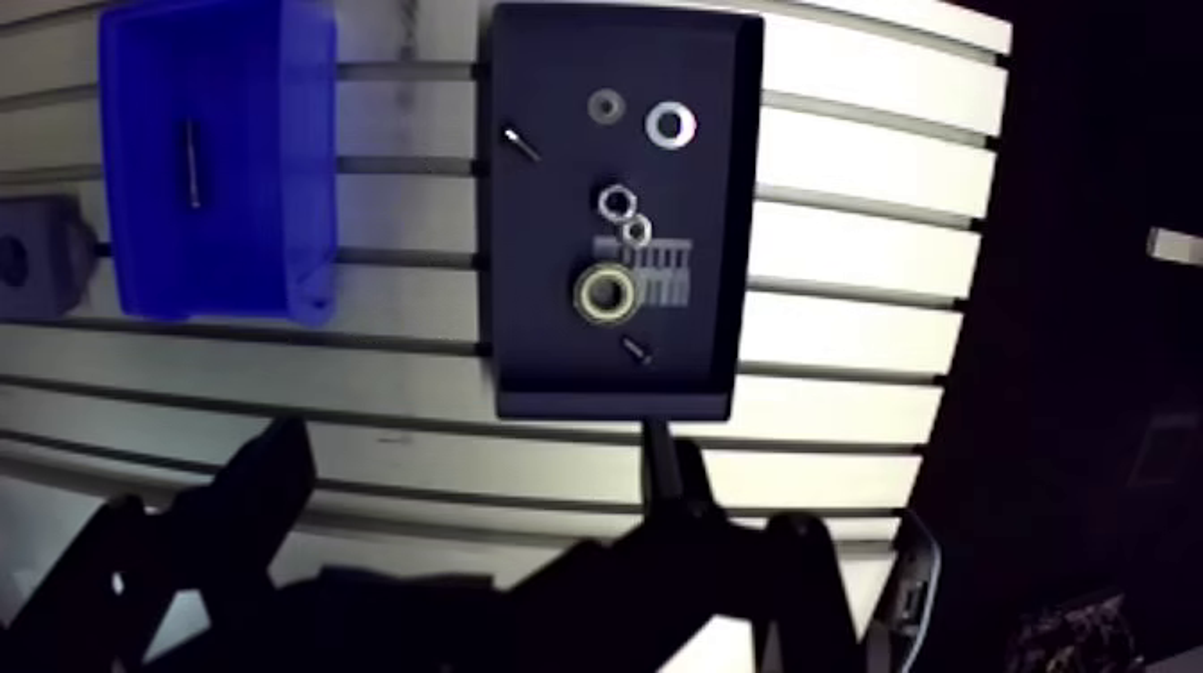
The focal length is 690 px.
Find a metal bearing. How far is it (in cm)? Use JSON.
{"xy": [607, 290], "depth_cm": 35.6}
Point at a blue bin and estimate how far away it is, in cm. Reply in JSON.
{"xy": [215, 63], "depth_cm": 30.5}
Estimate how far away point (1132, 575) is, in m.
1.747
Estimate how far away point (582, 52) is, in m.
0.312
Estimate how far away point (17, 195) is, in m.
0.324
